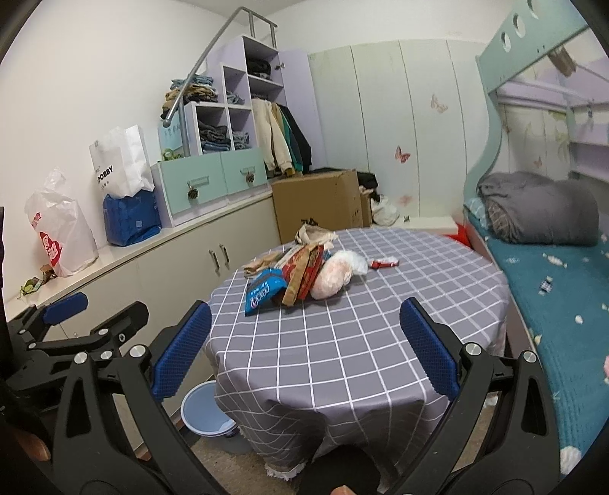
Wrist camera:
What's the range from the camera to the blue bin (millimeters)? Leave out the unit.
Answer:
676
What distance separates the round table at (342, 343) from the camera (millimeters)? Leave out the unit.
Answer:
282
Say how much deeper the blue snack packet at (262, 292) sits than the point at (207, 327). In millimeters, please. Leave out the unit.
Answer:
269
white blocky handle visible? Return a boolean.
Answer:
False
